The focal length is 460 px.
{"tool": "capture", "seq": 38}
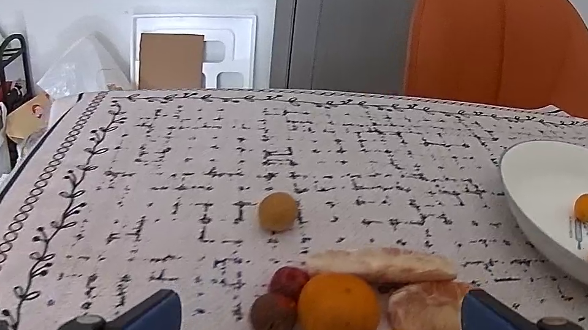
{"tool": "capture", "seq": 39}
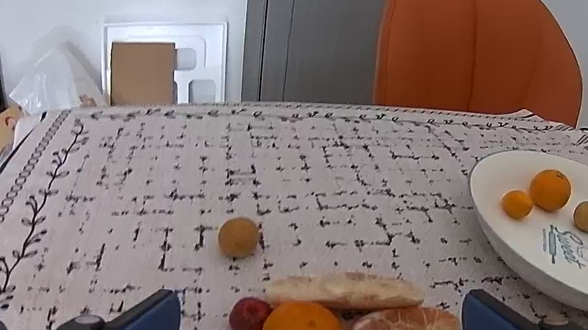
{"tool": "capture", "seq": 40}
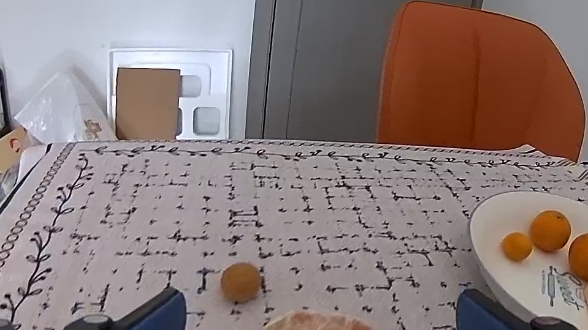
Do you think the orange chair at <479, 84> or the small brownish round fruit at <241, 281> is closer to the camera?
The nearer one is the small brownish round fruit.
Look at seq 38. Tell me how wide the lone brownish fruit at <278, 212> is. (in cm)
Maybe 2.7 centimetres.
